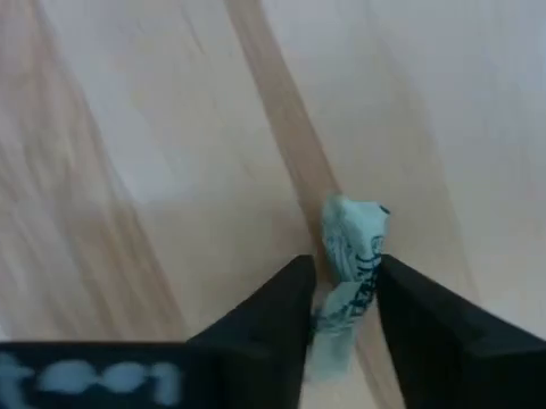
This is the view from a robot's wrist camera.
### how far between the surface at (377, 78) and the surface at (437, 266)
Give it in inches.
Just about 2.3 inches.

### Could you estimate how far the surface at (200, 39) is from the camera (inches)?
I'd estimate 4.0 inches.

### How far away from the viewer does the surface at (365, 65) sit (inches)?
The camera is 4.0 inches from the surface at (365, 65).

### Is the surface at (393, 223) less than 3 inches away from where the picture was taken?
no

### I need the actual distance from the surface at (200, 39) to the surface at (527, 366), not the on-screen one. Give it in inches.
I'd say 4.0 inches.

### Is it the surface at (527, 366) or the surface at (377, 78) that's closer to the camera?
Pretty sure it's the surface at (527, 366).

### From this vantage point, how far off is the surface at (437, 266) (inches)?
Somewhere near 4.3 inches.

